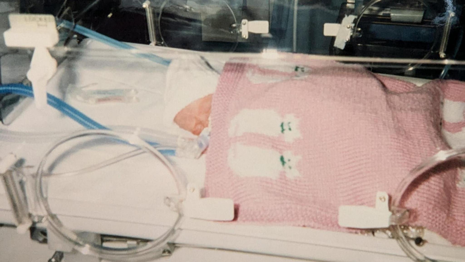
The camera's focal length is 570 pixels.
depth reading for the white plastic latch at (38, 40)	69.9 centimetres
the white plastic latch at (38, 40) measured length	11.5 centimetres
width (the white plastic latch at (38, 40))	6.2 centimetres
